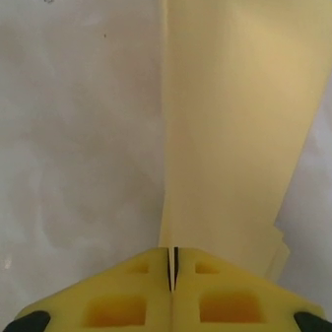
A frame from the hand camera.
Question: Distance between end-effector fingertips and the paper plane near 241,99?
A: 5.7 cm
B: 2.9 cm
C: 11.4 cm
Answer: A

